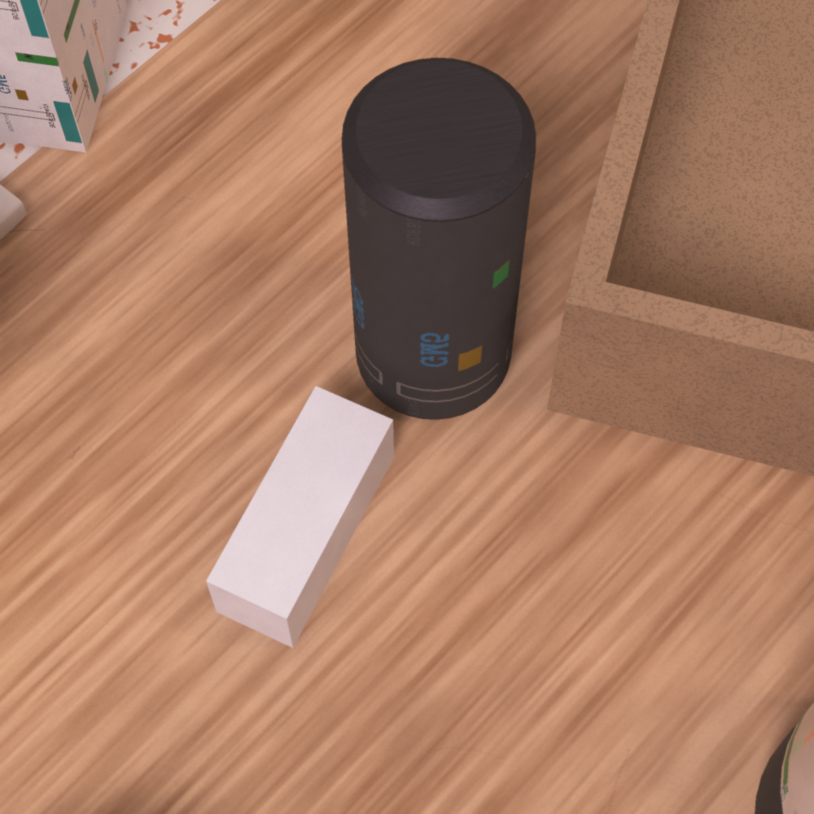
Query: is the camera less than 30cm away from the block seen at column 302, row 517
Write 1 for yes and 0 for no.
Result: 0
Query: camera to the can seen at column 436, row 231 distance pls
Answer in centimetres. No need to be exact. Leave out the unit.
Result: 45
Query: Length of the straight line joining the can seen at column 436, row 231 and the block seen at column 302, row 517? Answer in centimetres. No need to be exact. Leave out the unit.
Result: 11
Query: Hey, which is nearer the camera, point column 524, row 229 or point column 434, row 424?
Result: point column 524, row 229
